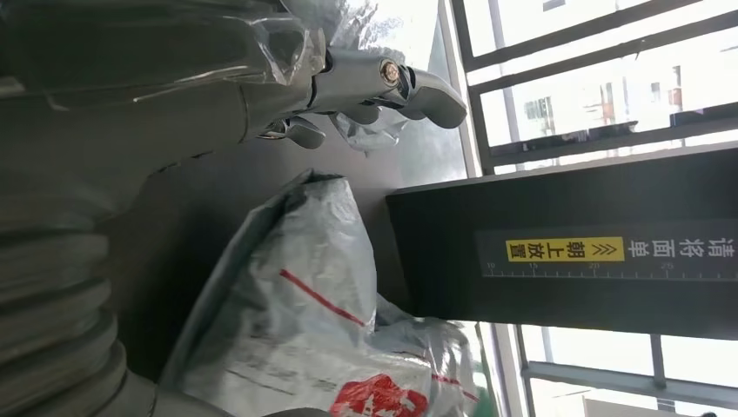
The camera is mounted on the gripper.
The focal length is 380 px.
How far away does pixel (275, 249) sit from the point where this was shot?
about 17.4 centimetres
